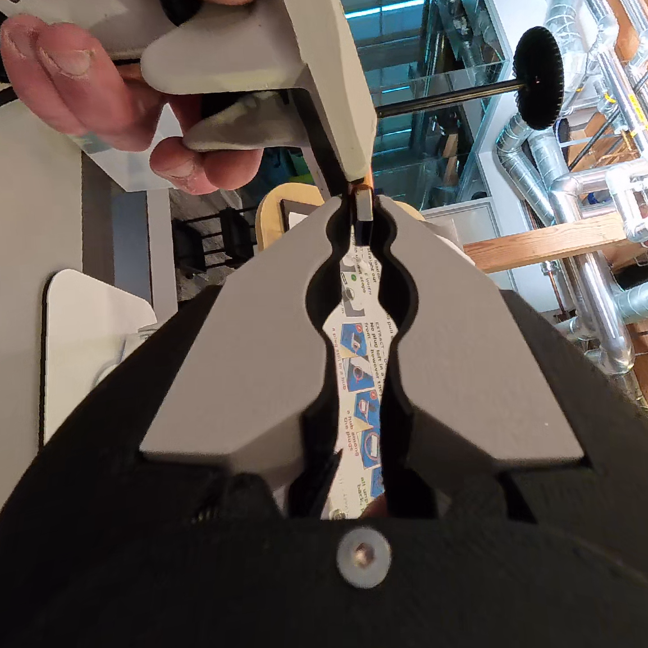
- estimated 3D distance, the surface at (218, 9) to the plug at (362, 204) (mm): 73
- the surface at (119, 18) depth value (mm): 145
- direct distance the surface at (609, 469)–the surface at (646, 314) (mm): 3176
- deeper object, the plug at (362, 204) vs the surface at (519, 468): plug at (362, 204)
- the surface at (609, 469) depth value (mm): 64
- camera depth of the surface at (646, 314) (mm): 2600
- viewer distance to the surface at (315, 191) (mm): 408
